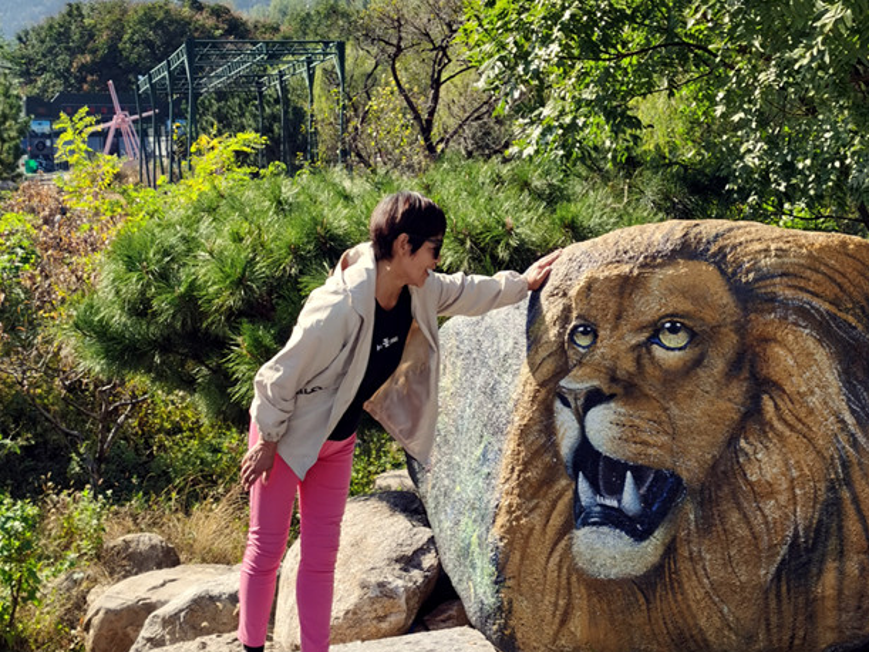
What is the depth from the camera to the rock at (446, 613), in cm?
471.5
